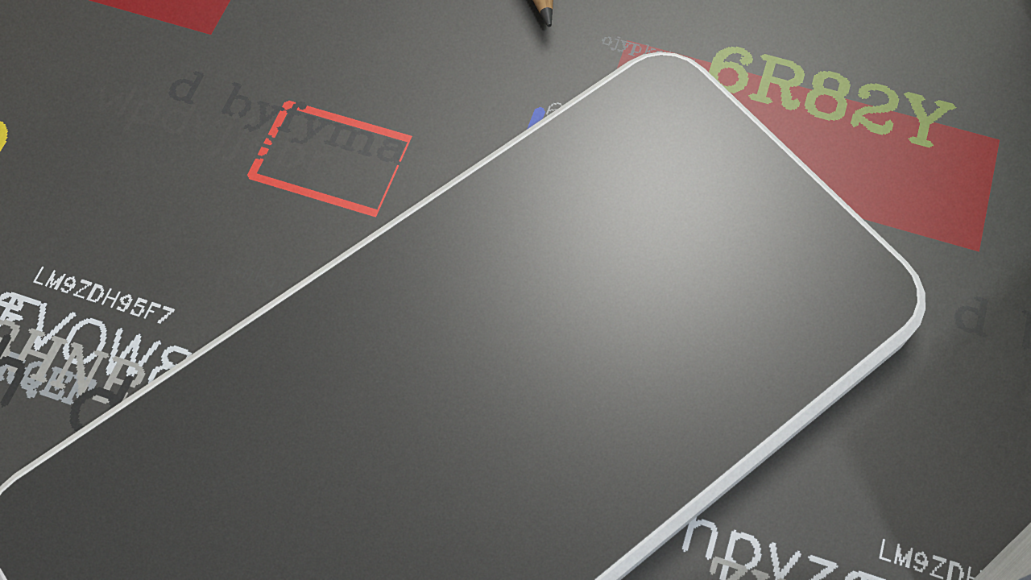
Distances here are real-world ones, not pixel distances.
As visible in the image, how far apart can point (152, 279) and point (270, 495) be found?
53mm

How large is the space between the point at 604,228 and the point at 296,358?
6.1cm

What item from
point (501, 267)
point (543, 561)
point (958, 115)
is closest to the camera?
point (543, 561)

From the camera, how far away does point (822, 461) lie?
192mm

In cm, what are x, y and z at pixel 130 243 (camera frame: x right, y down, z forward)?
(-7.4, -0.9, 21.1)

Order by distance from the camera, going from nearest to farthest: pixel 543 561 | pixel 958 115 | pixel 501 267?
pixel 543 561 → pixel 501 267 → pixel 958 115

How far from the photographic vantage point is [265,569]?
0.581 ft

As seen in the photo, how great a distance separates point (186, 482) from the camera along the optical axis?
0.601 feet

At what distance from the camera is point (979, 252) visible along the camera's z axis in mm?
209

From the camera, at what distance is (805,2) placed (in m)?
0.23

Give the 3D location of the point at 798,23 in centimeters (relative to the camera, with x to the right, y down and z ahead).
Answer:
(6.0, -5.6, 23.2)

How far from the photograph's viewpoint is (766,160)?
0.684ft

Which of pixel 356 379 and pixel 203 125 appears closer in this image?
pixel 356 379

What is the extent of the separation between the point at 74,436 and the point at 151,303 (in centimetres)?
3.0

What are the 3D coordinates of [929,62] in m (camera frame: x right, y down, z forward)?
(0.086, -0.047, 0.228)

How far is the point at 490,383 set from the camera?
19.0 cm

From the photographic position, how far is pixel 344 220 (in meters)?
0.21

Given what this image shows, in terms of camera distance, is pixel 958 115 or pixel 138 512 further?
pixel 958 115

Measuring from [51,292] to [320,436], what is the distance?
63 millimetres

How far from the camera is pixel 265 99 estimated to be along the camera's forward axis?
0.23 meters

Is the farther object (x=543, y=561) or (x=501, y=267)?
(x=501, y=267)

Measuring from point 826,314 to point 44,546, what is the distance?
0.454 feet
